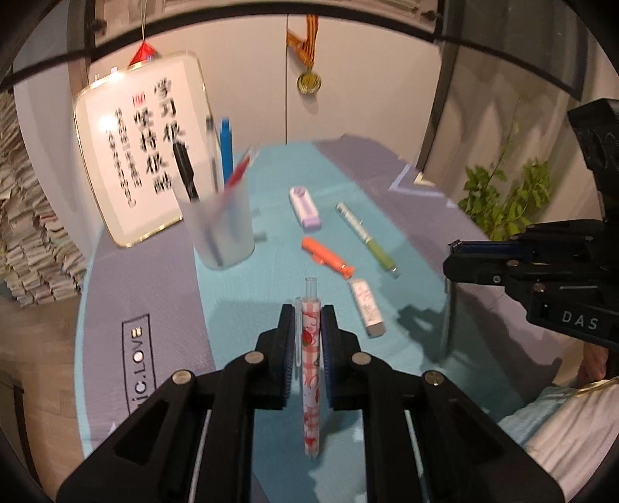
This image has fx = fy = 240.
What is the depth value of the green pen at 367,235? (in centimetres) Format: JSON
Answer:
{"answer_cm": 27.9}
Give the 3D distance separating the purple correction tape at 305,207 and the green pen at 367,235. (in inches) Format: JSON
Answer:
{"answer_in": 3.3}
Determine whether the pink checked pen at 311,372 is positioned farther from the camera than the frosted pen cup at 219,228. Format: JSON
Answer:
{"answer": false}
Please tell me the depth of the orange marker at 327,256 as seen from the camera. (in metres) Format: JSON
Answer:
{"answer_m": 0.252}
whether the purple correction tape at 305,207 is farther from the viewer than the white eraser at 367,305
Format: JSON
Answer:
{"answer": true}
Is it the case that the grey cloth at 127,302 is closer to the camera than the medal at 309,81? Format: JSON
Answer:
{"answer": true}
